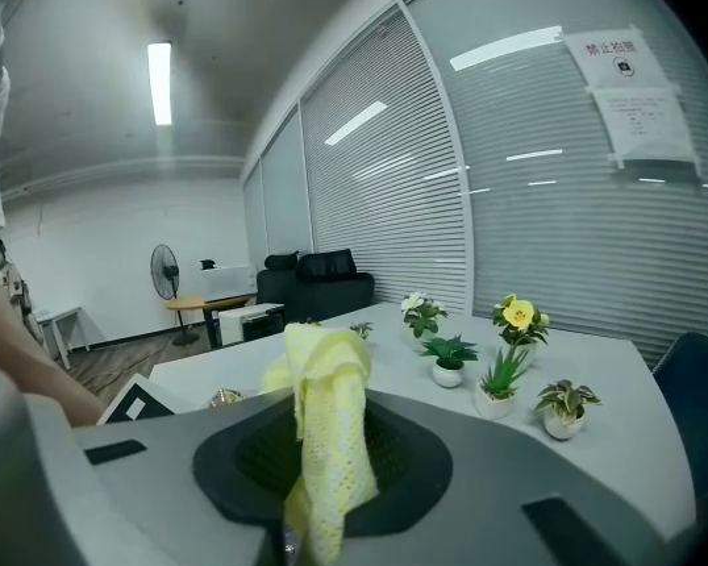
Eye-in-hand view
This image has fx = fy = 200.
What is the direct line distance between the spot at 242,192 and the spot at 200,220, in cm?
~94cm
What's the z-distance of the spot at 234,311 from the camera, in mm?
~1158mm
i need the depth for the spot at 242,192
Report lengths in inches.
~125in
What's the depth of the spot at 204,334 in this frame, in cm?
~247cm
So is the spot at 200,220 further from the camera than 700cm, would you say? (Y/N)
N
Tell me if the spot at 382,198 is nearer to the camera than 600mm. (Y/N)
N
